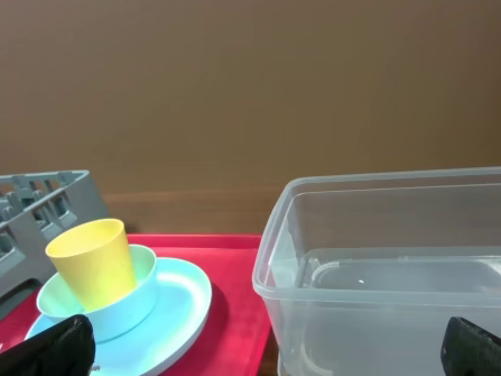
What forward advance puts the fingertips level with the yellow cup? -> 21.0 centimeters
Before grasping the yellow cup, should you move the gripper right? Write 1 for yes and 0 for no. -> 0
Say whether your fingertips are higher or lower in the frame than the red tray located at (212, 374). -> Higher
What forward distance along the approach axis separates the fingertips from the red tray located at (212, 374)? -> 14.2 centimeters
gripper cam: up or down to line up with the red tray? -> Down
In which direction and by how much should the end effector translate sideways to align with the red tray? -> Left: 4.7 centimeters
